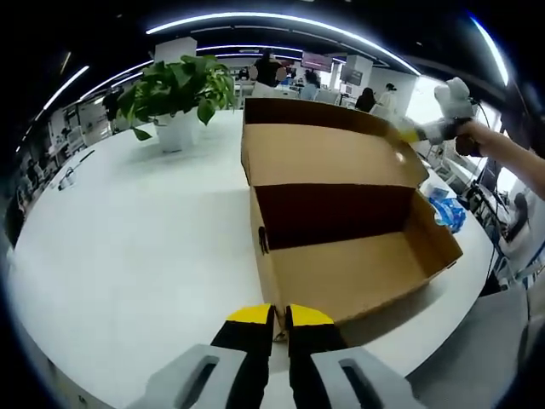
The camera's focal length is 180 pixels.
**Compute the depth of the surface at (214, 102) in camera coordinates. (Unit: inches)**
Around 14.7 in.

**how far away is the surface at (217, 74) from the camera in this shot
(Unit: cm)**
Around 37.4 cm.

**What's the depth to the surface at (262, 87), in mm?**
Around 2063 mm.

